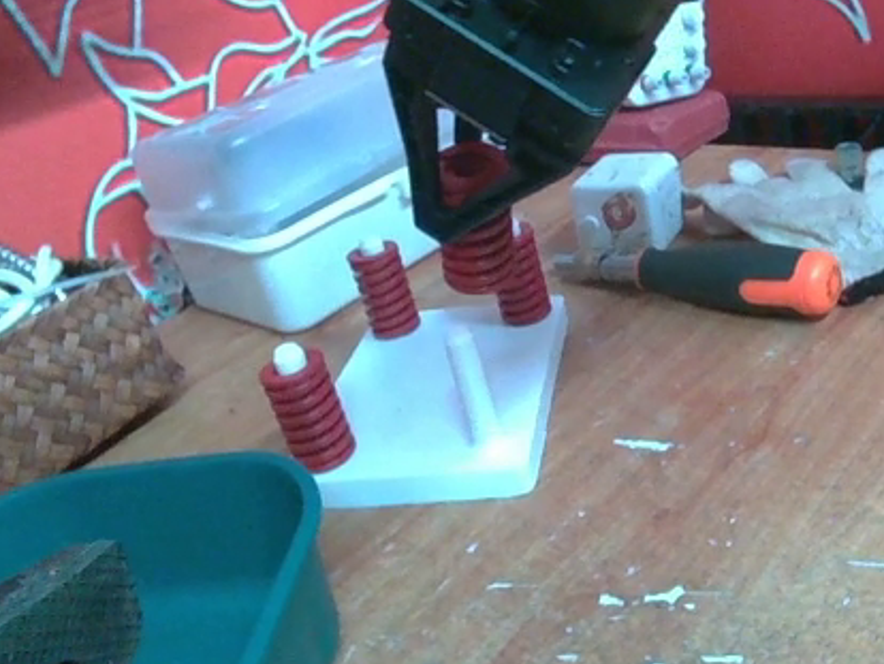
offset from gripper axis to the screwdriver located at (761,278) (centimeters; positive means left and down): [-12, 11]
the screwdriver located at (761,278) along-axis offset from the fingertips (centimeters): 33
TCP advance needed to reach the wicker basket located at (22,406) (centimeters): 28
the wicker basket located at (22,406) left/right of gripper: left
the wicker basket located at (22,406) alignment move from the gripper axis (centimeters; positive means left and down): [26, 16]
